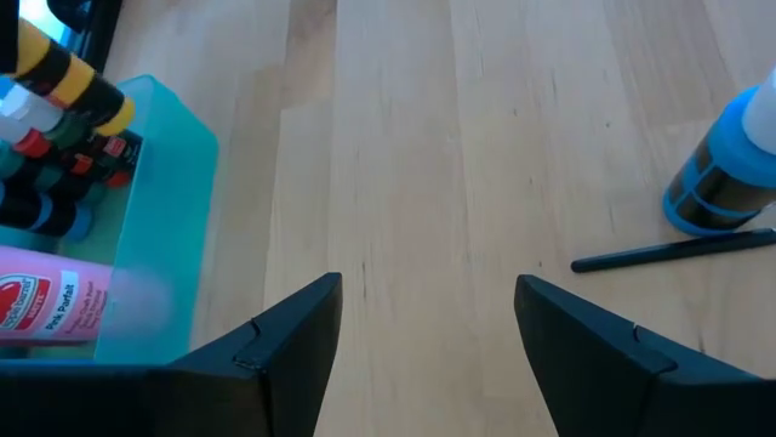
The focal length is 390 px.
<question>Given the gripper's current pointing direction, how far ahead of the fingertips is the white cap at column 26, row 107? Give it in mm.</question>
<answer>around 180 millimetres</answer>
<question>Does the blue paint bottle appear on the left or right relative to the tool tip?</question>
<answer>right</answer>
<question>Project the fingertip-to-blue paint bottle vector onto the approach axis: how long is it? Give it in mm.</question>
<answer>around 45 millimetres</answer>
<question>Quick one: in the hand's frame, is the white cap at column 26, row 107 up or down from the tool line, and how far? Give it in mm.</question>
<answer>up by 38 millimetres</answer>
